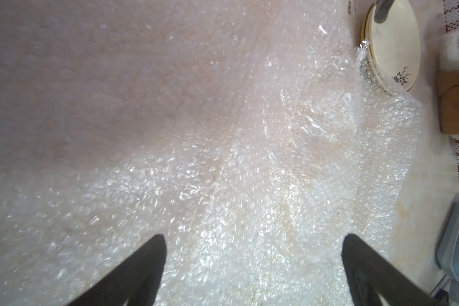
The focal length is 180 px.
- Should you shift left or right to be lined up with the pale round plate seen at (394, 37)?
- I'd say right.
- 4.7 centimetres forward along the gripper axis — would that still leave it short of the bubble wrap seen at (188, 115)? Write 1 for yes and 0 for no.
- 1
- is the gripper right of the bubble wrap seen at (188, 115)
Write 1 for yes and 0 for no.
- 1
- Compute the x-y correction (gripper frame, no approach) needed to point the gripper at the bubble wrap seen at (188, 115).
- It's 2.5 inches left and 1.1 inches up.
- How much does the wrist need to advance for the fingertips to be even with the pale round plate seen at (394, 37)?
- It's 12.1 inches.
